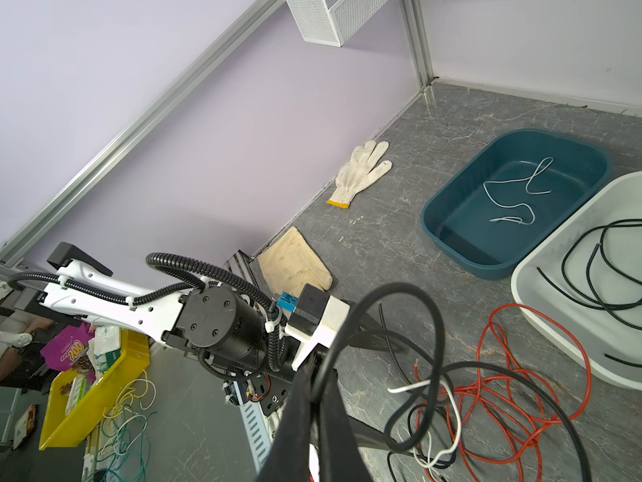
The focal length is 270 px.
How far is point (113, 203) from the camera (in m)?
0.586
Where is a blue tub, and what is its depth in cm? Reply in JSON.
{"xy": [488, 246], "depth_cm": 45.0}
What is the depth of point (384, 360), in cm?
44.7
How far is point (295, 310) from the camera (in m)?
0.232
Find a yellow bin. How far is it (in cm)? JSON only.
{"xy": [65, 430], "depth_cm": 66.2}
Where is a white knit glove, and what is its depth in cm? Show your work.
Position in the image: (357, 176)
Edge pixels: (331, 196), (388, 144)
Size in the image = √((388 - 331)² + (196 - 144)²) = 77 px
Physical size ≈ 19.5 cm
Distance from the camera = focal length × physical size / size in the image = 270 × 19.5 / 77 = 68.4 cm
